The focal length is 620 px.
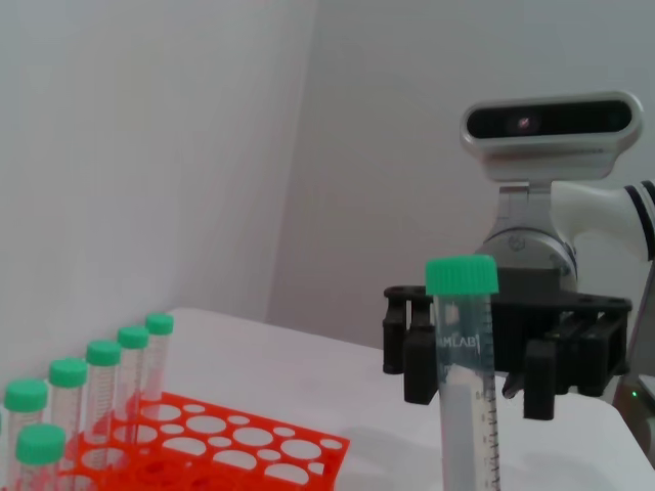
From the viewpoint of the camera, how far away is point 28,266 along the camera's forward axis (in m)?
0.524

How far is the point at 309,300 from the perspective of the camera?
1.114 meters

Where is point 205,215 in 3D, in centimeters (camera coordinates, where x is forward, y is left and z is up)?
(81.3, 15.0, 4.3)

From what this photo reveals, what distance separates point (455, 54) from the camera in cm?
99.4

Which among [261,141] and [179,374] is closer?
[179,374]

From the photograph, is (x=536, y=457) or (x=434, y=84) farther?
(x=434, y=84)

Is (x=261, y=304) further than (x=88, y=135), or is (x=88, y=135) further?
(x=261, y=304)

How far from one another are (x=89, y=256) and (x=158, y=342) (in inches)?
7.72

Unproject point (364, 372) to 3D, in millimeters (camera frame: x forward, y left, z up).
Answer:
(721, -51, -144)

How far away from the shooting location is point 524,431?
629 mm

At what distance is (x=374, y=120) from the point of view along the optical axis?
1038mm

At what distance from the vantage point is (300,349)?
0.752 m

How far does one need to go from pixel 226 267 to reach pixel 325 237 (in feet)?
0.767

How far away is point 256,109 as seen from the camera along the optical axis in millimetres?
894

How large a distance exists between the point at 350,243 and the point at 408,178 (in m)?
0.151

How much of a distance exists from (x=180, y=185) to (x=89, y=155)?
0.565ft

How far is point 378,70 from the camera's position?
1.024 meters
